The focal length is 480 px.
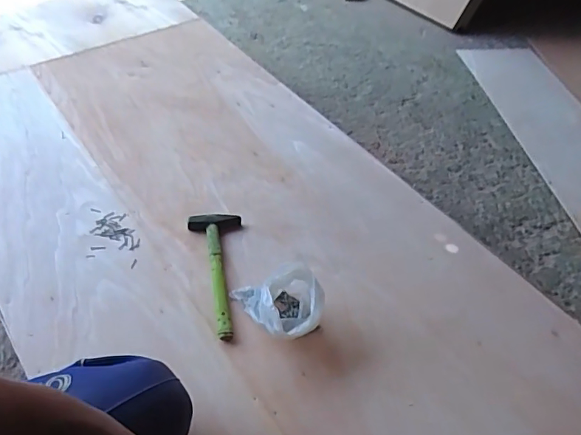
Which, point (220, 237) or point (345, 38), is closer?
point (220, 237)

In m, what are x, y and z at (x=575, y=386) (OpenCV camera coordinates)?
(0.389, 0.237, 0.704)

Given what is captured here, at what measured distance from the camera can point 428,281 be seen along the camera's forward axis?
31.82 inches

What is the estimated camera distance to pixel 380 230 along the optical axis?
85.9cm

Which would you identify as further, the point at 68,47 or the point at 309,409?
the point at 68,47

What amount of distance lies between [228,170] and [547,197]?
0.701 meters

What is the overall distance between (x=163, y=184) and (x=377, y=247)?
1.338ft

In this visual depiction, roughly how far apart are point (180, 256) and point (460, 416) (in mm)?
469

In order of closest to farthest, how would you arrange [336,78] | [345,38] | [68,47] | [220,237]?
[220,237]
[68,47]
[336,78]
[345,38]

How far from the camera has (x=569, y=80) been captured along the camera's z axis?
1.529 metres

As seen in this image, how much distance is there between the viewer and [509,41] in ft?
5.256

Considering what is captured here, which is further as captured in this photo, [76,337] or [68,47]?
[68,47]

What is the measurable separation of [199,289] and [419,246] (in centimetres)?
38.3

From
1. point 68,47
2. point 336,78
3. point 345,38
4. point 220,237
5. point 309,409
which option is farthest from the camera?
point 345,38

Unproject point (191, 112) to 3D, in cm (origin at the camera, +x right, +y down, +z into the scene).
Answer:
(-22.1, -23.0, 105.5)

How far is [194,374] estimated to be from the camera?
63.2 centimetres

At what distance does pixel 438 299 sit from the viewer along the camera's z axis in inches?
30.76

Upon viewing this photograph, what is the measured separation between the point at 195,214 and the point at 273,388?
344 mm

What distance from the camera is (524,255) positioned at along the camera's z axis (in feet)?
3.347

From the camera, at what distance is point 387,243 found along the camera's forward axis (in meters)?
0.843

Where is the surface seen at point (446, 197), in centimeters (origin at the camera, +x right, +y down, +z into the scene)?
(33.0, -3.8, 110.0)

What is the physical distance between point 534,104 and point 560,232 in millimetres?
404

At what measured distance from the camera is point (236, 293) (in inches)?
28.65
